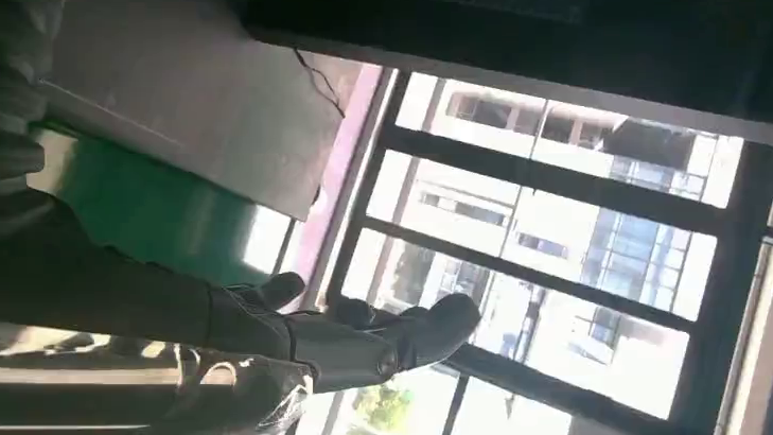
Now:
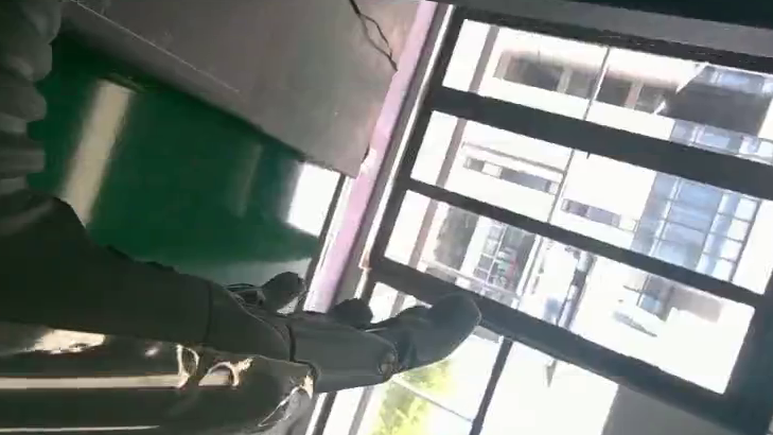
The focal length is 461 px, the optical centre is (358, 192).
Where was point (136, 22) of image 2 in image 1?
[76, 85]
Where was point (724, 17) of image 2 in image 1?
[620, 87]
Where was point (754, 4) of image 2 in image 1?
[643, 77]
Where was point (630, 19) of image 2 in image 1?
[543, 85]
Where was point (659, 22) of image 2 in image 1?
[567, 89]
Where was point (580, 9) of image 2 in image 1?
[501, 74]
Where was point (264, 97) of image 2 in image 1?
[210, 148]
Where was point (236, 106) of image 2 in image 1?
[181, 159]
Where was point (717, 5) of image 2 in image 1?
[614, 77]
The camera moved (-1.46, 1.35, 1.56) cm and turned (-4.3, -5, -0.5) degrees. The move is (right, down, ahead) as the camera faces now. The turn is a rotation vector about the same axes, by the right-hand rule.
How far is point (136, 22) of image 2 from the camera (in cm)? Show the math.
In image 1: (76, 85)
Lens distortion: small
Without the rotation = (76, 85) rotated by (4.3, 5, 0.5) degrees = (125, 52)
Shift in y = 52 - 22 = 30 px
Pixels from centre = 52 - 192 = -140 px
Depth = (focal length * move down - pixels from centre * move ahead) / shift = (461 * 1.35 - (-140) * 1.56) / 30 = (622.35 - (-218.4)) / 30 = 840.75 / 30 = 28.0 cm
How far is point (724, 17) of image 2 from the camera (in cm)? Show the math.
In image 1: (620, 87)
Lens distortion: small
Without the rotation = (620, 87) rotated by (4.3, 5, 0.5) degrees = (684, 45)
Shift in x = 684 - 724 = -40 px
Pixels from centre = 684 - 358 = 326 px
Depth = (focal length * move right - pixels from centre * move ahead) / shift = (461 * (-1.46) - 326 * 1.56) / (-40) = (-673.06 - 508.56) / (-40) = -1181.62 / (-40) = 29.5 cm
